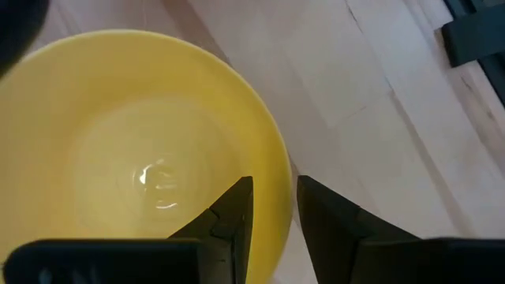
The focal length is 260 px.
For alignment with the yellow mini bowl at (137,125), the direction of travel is left.
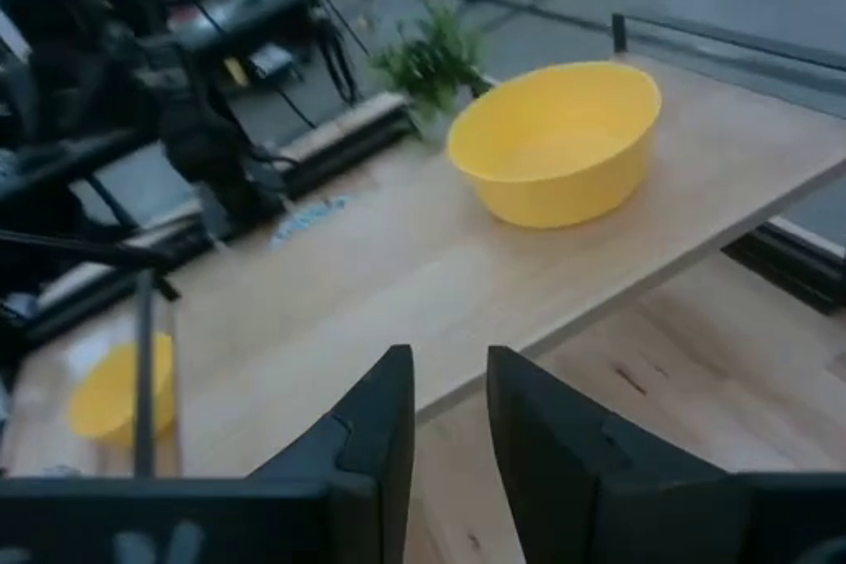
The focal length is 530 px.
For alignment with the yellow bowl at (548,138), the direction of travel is right.
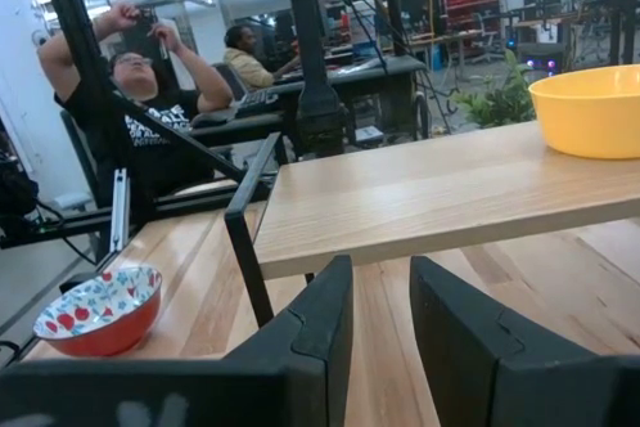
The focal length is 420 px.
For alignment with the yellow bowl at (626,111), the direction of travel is right.
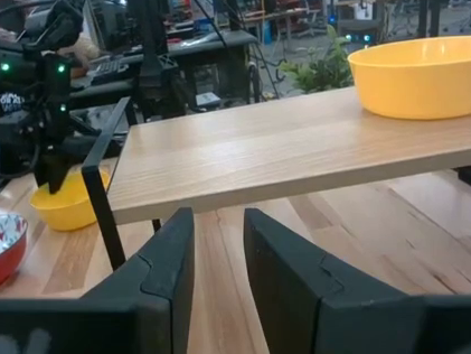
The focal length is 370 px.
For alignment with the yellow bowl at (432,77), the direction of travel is right.
